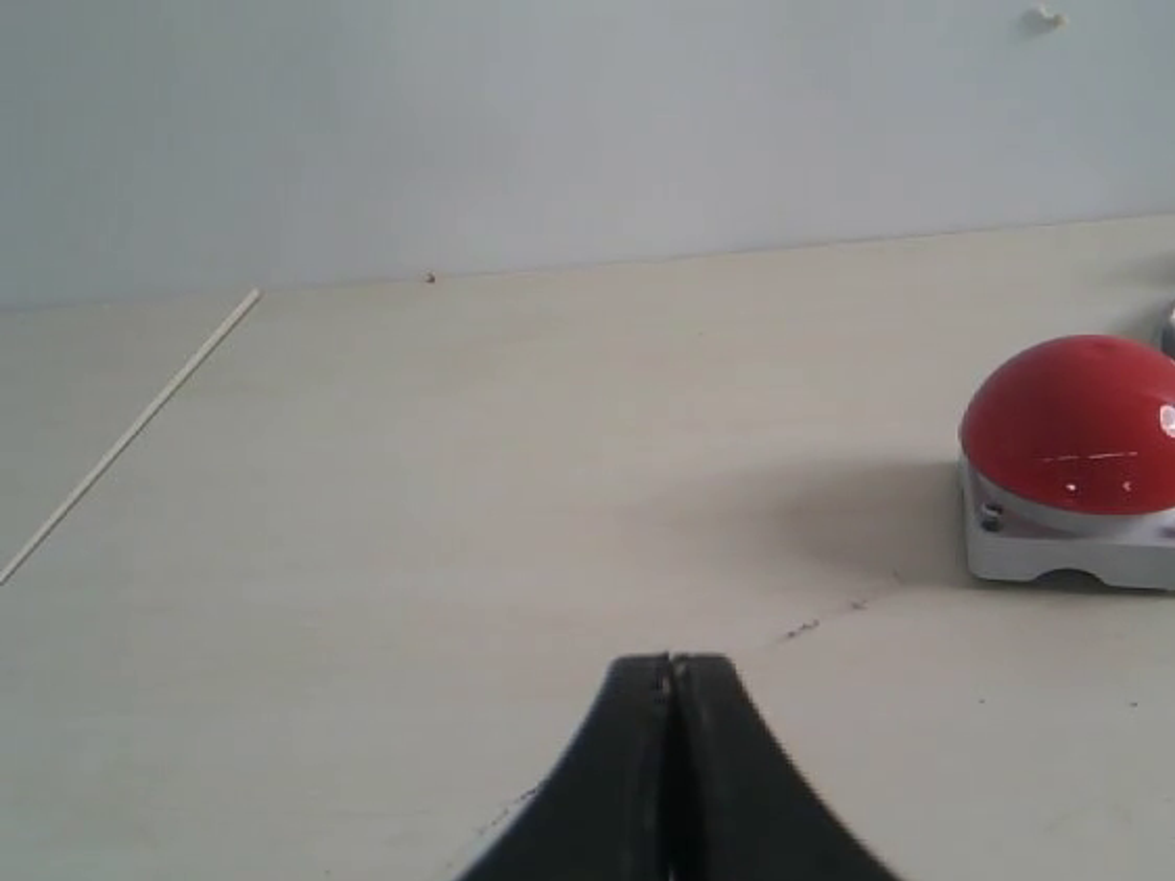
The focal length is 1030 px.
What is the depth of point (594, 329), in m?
0.615
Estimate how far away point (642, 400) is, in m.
0.538
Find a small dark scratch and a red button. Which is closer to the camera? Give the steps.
Small dark scratch: pixel (828, 618), depth ≈ 38.6 cm
Red button: pixel (1092, 427), depth ≈ 34.4 cm
Comparison: 34.4 < 38.6
Closer: red button
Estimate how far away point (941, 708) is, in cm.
34.4
